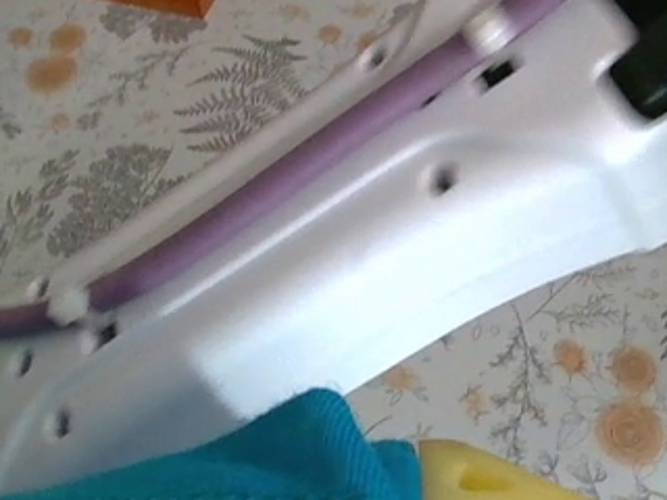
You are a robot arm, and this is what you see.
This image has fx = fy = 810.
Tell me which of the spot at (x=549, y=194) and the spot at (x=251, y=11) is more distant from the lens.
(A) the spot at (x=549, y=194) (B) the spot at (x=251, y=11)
(B)
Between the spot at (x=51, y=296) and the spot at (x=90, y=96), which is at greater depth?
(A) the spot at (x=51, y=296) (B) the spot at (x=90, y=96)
(B)
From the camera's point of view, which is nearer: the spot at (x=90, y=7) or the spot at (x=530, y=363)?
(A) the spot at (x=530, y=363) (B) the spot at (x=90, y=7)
(A)
